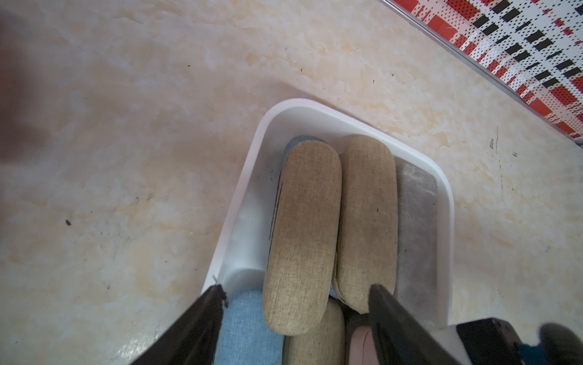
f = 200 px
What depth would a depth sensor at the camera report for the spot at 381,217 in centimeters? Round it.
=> 20 cm
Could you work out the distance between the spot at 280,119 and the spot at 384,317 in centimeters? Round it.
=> 17 cm
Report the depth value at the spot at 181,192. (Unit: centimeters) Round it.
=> 22 cm
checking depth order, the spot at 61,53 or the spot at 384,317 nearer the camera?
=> The spot at 384,317
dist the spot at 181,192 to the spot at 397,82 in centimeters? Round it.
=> 37 cm
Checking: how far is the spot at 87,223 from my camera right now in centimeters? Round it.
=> 19 cm
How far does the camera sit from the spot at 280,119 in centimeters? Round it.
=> 20 cm
